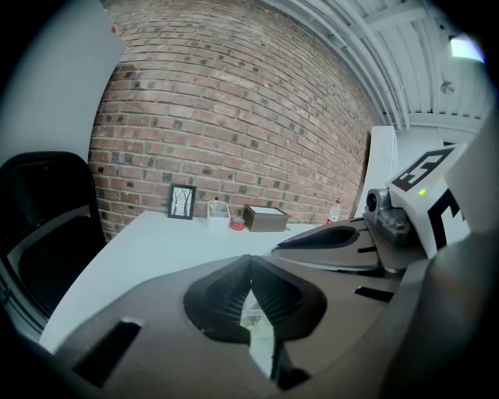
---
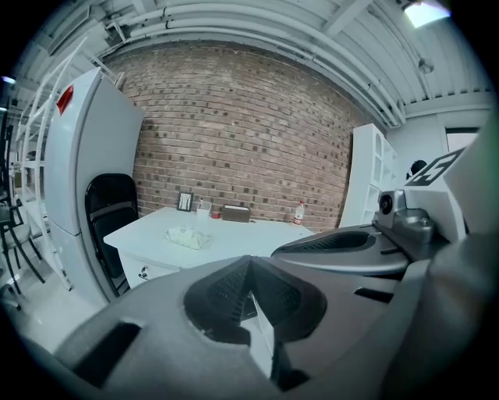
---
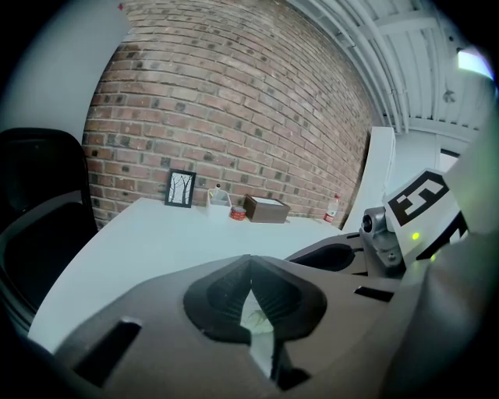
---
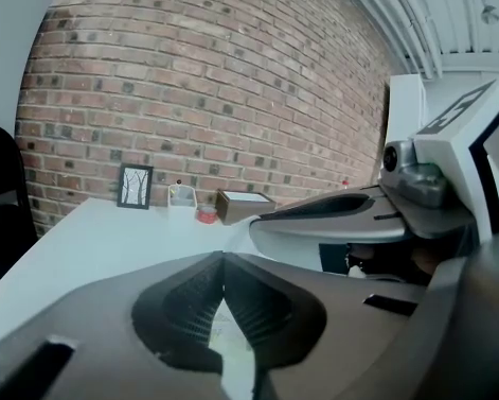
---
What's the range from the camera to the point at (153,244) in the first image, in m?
~0.284 m
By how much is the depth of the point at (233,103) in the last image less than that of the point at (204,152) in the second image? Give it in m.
0.321 m
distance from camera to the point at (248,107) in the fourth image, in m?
~0.561 m
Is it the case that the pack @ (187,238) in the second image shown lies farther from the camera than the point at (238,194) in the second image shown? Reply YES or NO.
NO
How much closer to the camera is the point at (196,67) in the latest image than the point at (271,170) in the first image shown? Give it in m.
0.207 m
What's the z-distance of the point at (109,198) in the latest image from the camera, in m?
~0.446 m
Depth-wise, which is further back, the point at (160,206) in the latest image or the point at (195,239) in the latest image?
the point at (160,206) in the latest image
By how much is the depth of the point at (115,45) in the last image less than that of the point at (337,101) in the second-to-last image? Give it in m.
0.387 m
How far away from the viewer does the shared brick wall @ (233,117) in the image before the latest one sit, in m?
~0.459 m
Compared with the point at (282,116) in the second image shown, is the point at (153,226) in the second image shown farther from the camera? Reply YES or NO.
NO
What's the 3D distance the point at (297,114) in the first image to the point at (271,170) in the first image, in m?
~0.385 m
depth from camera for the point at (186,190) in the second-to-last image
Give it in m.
~0.460 m
